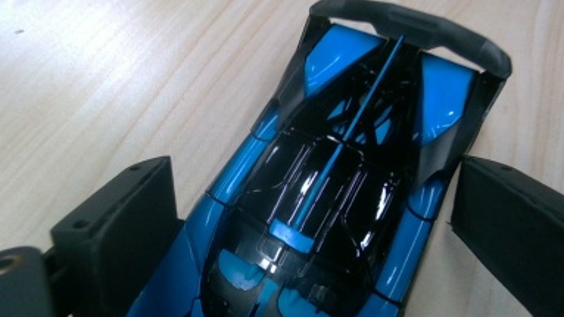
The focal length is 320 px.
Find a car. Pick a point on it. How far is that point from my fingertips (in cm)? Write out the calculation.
Where the fingertips would meet: pixel (308, 171), depth ≈ 11.4 cm
Car: pixel (298, 248), depth ≈ 8.0 cm
Ahead = object depth - fingertip depth = 8.0 - 11.4 = -3.4 cm
Right of the fingertips ≈ -0.5 cm
Down from the fingertips ≈ 1.7 cm
Total distance = √(ahead² + right² + down²) = √((-3.4)² + (-0.5)² + 1.7²) = 3.8 cm
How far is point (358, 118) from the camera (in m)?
0.100
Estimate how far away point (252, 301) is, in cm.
7.8
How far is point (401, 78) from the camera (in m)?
0.105
